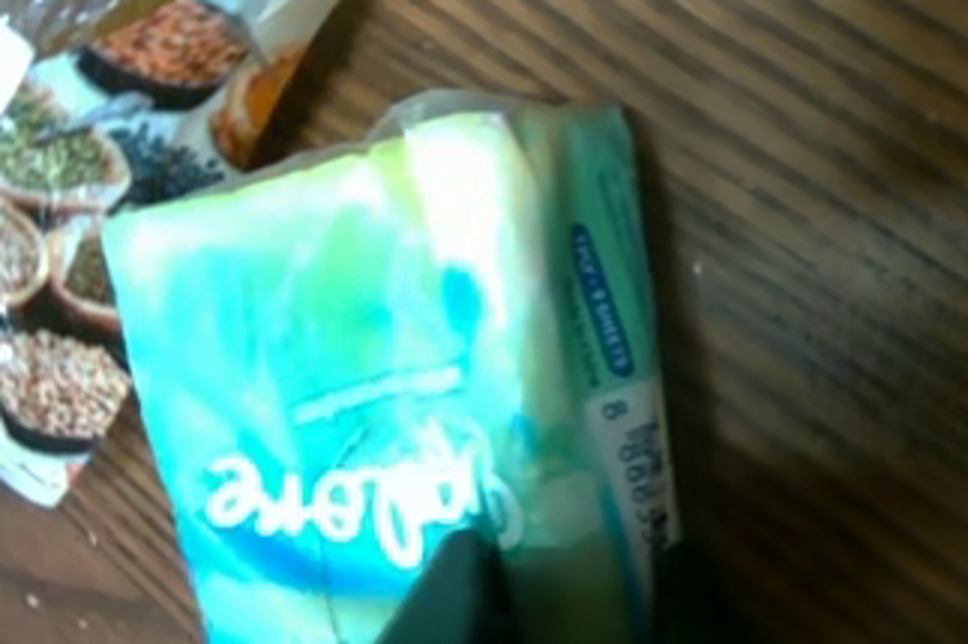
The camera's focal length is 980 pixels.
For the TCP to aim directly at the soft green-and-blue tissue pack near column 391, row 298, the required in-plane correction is 0.020 metres left and 0.030 metres up.
